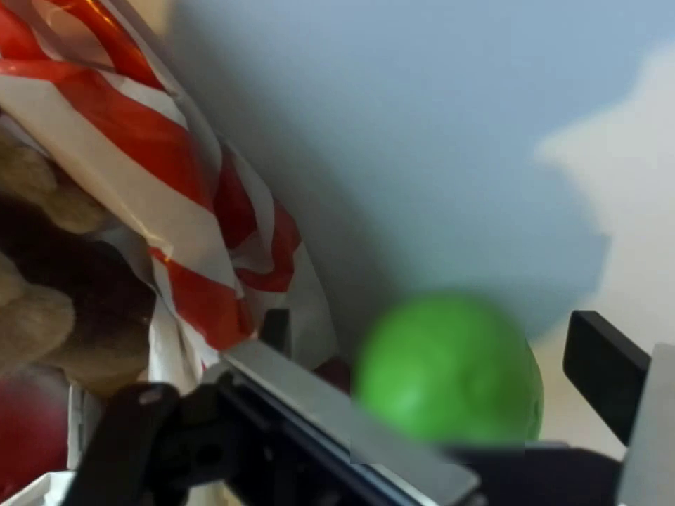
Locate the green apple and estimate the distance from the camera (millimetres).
column 451, row 372, 185 millimeters
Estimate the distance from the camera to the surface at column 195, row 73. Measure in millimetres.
approximately 207 millimeters
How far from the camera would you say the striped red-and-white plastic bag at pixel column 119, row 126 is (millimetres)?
approximately 160 millimeters
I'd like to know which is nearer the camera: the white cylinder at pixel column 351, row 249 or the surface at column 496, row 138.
not found
